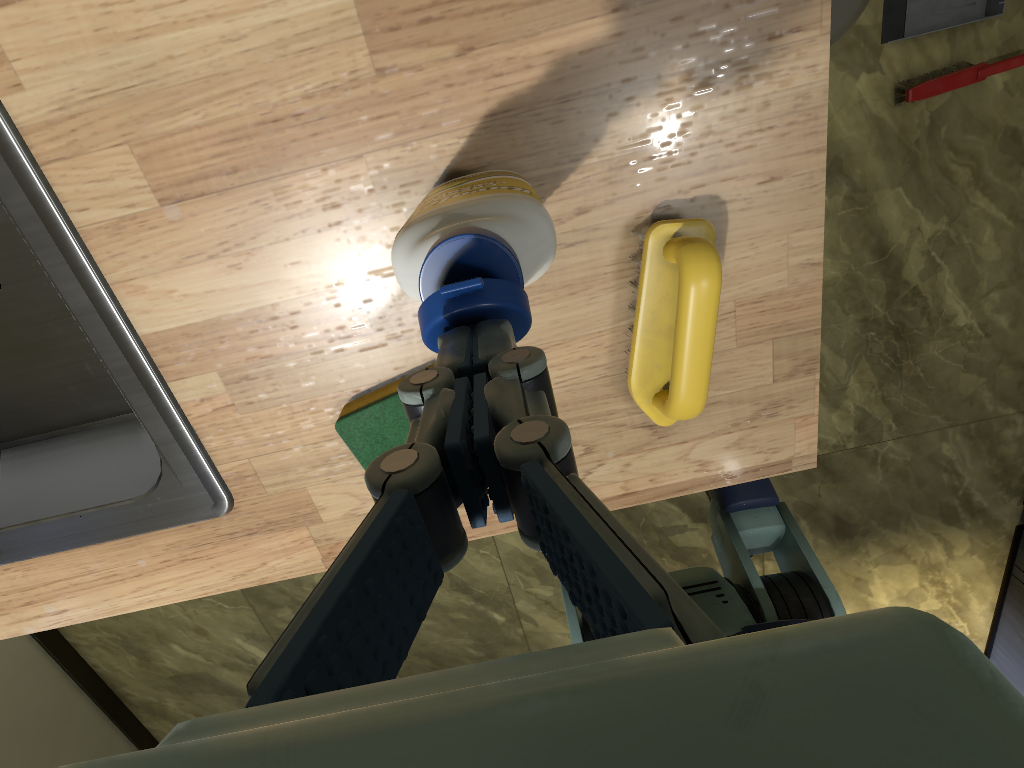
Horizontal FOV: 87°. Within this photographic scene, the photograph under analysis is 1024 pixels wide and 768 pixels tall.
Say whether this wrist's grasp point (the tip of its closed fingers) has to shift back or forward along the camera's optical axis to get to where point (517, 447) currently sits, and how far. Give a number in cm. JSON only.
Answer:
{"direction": "back", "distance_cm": 6.4}

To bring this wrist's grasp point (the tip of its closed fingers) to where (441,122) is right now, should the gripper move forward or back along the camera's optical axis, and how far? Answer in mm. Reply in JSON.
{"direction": "forward", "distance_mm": 192}

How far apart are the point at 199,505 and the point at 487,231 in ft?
1.41

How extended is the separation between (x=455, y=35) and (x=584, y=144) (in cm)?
10.7

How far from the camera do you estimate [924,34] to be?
1.15 metres

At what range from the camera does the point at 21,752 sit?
161.8 cm

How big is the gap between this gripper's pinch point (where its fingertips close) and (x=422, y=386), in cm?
3.1

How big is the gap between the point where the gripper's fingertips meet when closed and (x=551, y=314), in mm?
264

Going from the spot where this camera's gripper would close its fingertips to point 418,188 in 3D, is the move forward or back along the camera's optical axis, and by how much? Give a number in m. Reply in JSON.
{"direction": "forward", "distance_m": 0.210}

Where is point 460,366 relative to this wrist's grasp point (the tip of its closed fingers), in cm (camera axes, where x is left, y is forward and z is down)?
(0.5, -1.8, -0.3)

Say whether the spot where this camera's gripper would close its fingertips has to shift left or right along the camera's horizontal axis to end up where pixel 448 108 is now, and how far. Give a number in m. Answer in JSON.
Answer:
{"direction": "left", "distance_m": 0.033}

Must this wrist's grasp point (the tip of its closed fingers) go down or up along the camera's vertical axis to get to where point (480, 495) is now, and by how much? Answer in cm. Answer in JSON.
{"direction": "down", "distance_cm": 2.7}

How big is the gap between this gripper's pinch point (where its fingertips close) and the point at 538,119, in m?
0.26

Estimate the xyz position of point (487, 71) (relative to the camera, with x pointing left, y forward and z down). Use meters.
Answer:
(0.016, 0.350, -0.203)

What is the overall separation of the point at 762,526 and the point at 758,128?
581mm

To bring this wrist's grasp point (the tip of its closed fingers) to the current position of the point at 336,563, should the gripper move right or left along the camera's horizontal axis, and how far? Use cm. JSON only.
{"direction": "left", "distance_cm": 2.0}

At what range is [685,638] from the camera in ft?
0.23

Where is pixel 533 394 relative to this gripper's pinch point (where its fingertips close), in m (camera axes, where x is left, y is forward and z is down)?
(-0.015, -0.030, 0.004)

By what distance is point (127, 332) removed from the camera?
413mm

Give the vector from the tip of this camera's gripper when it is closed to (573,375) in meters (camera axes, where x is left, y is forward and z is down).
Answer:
(-0.061, 0.281, -0.005)
